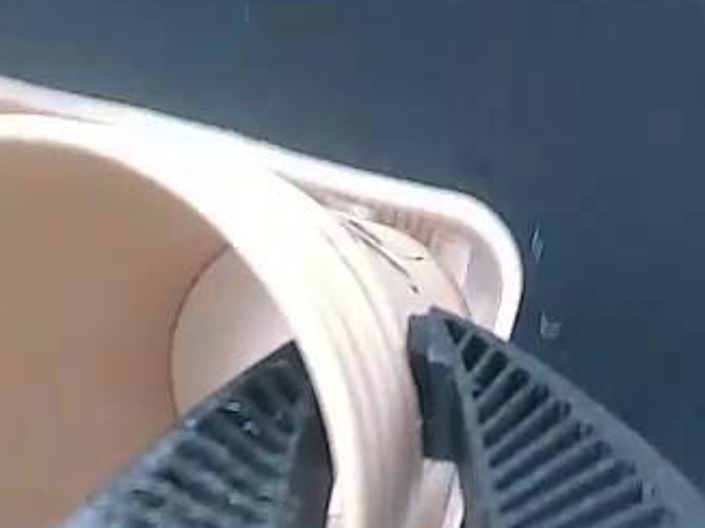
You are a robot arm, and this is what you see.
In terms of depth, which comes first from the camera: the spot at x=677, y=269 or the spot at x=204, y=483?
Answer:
the spot at x=204, y=483
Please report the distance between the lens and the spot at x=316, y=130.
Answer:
38.8 centimeters
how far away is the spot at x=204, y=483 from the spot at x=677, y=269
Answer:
30.0 centimeters
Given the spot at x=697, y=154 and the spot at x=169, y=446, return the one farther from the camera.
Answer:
the spot at x=697, y=154
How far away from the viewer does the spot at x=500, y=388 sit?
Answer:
11.0 centimeters
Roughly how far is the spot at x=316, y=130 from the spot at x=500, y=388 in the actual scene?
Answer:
28.7 centimeters
